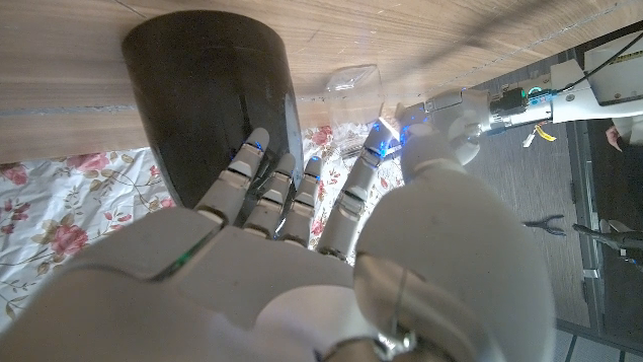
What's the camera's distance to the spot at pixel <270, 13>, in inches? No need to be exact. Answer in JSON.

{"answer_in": 8}

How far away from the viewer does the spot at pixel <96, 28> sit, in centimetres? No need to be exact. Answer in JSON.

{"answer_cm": 18}

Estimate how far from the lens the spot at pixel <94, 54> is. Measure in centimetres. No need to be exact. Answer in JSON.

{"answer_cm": 20}

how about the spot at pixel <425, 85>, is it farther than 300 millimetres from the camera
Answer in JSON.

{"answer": true}

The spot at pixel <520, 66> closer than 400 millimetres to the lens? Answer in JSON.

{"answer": false}

